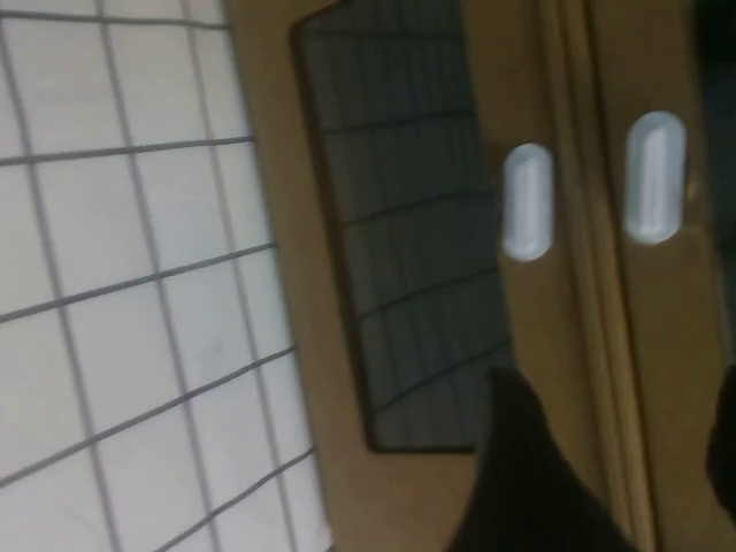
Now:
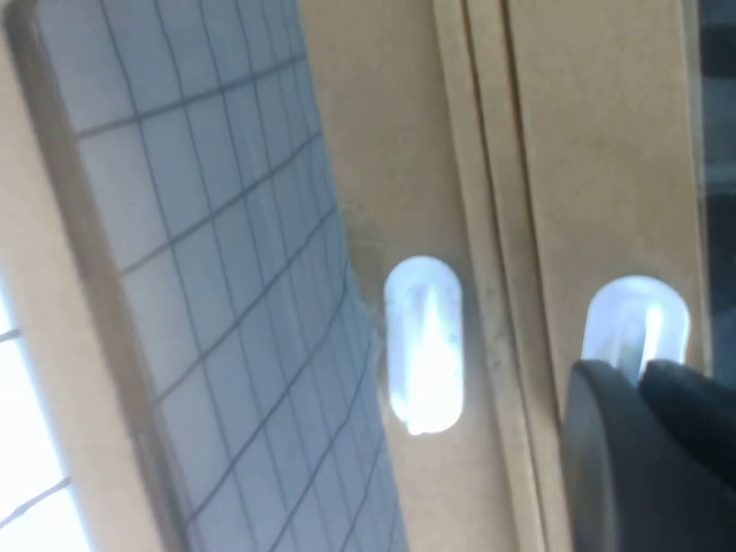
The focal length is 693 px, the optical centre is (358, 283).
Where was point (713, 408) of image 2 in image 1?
on the gripper
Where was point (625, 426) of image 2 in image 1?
on the gripper
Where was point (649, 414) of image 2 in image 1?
on the gripper
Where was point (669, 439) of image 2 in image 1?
on the gripper
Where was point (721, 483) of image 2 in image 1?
on the gripper
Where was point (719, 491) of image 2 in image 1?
on the gripper
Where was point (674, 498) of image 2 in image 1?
on the gripper
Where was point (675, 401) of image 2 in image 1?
on the gripper
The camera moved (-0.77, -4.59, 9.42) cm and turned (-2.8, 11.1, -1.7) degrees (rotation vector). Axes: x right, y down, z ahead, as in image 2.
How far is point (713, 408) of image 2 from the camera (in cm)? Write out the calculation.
Same point in image 1: it moves with the camera, so can't triangulate
Estimated depth ≈ 9.6 cm
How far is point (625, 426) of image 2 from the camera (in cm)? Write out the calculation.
Same point in image 1: it moves with the camera, so can't triangulate
Estimated depth ≈ 9.2 cm
